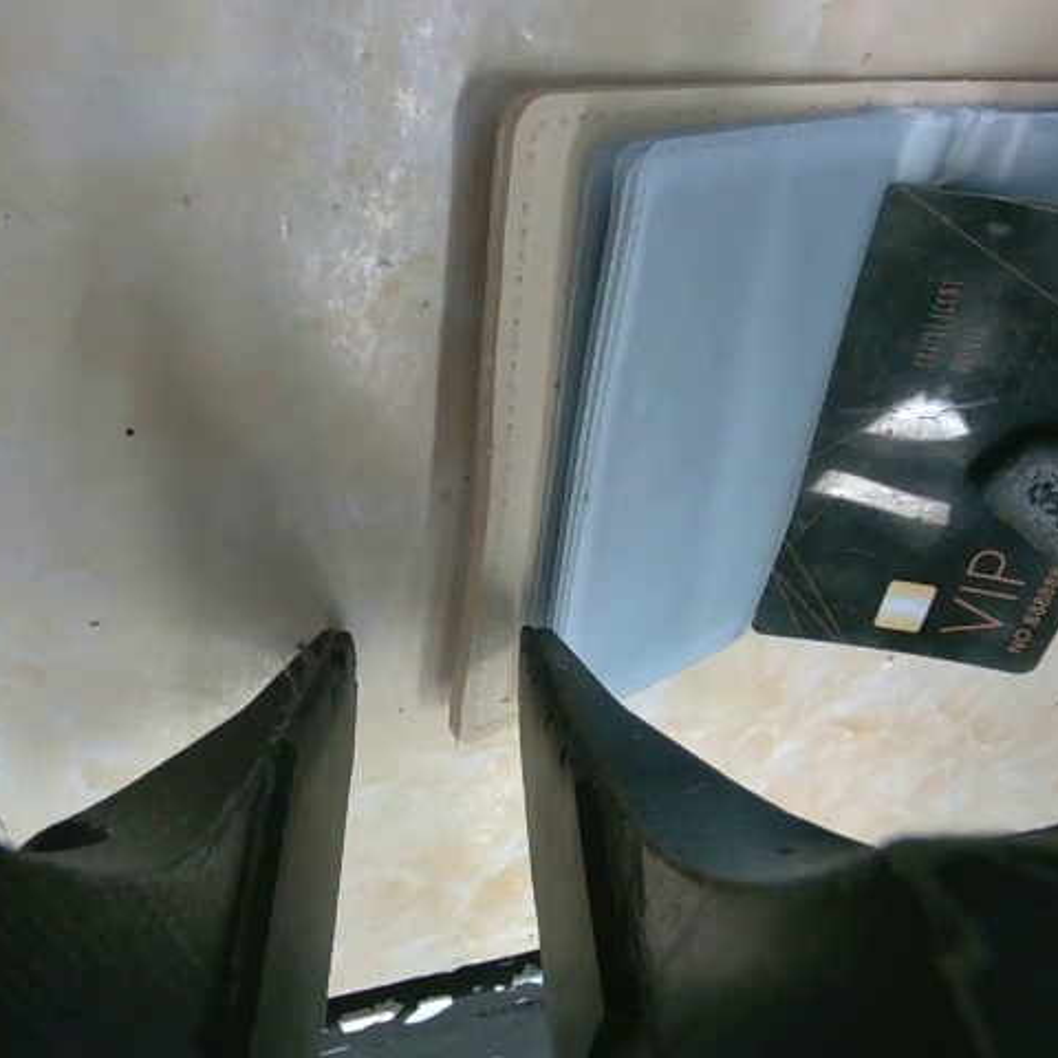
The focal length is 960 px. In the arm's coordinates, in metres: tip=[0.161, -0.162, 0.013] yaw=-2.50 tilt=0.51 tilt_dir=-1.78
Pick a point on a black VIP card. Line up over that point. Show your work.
Black VIP card: pixel (1043, 314)
Going straight down, the gripper lands at: (412, 623)
Error right in the image ≈ 0.098 m
Error up in the image ≈ 0.046 m
Image right, in the arm's axes = (cos(yaw), sin(yaw)) = (cos(-2.50), sin(-2.50)) = (-0.801, -0.598)
Image up, in the arm's axes = (-sin(yaw), cos(yaw)) = (0.598, -0.801)
Move = error right * image right + error up * image up = 0.098 * (-0.801, -0.598) + 0.046 * (0.598, -0.801) = (-0.051, -0.095) m
New position = tip + move = (0.161, -0.162) + (-0.051, -0.095) = (0.110, -0.257) m
Length of the move = sqrt((-0.051)^2 + (-0.095)^2) = 0.108 m
Lined up to begin with (within 0.02 m)? 0.108 >= 0.02, so no
